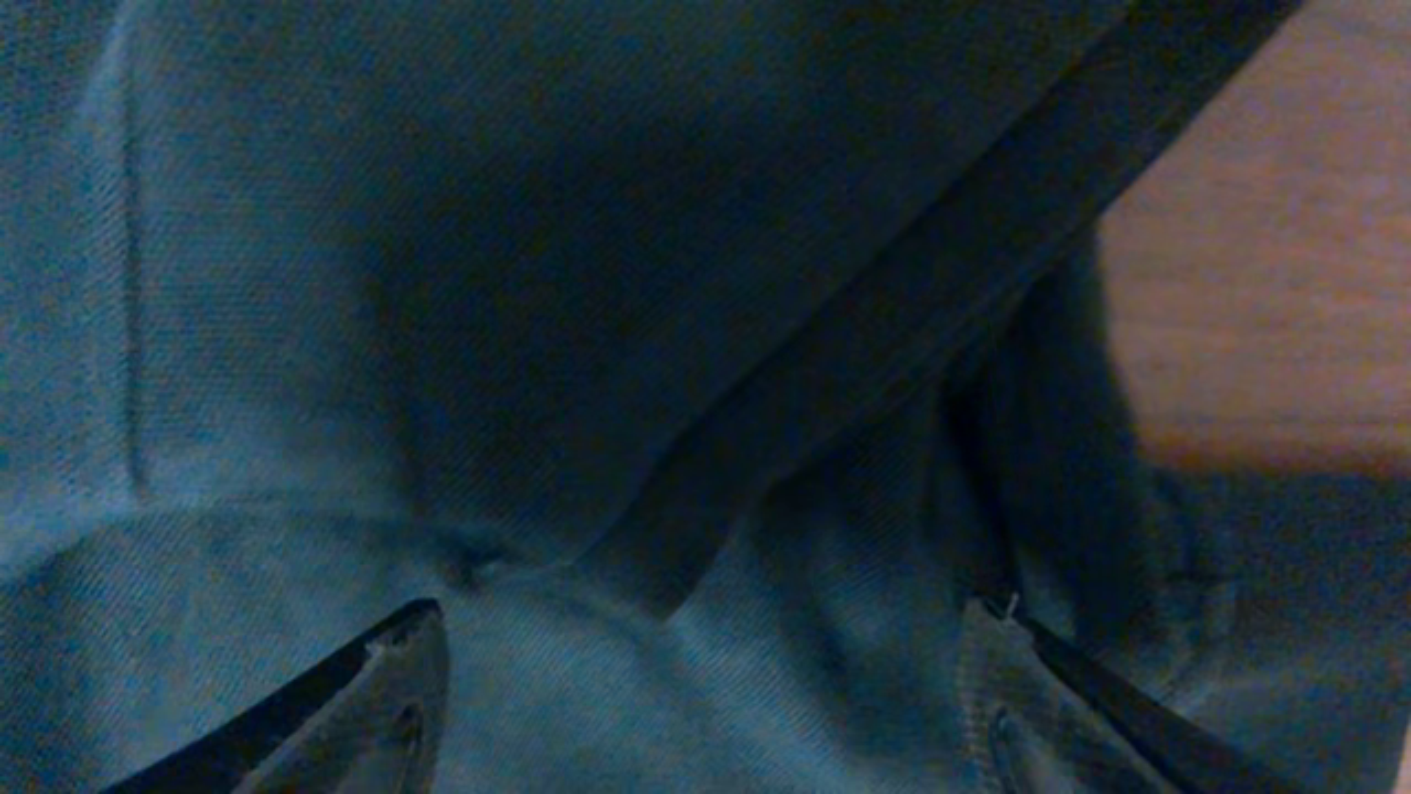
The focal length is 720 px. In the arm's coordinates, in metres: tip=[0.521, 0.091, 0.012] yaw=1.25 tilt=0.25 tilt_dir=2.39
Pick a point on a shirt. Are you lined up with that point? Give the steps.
Shirt: pixel (728, 442)
Going straight down, the gripper lands at: (686, 594)
Offset right in the picture ≈ 0.006 m
Offset up in the picture ≈ 0.025 m
Picture right, in the arm's axes = (cos(yaw), sin(yaw)) = (cos(1.25), sin(1.25)) = (0.315, 0.949)
Picture up, in the arm's axes = (-sin(yaw), cos(yaw)) = (-0.949, 0.315)
Move = offset right × picture right + offset up × picture up = 0.006 × (0.315, 0.949) + 0.025 × (-0.949, 0.315) = (-0.022, 0.014) m
Goal = tip + move = (0.521, 0.091) + (-0.022, 0.014) = (0.499, 0.105) m
Length of the move = √((-0.022)² + 0.014²) = 0.026 m
Lined up (within 0.02 m)? 0.026 ≥ 0.02, so no
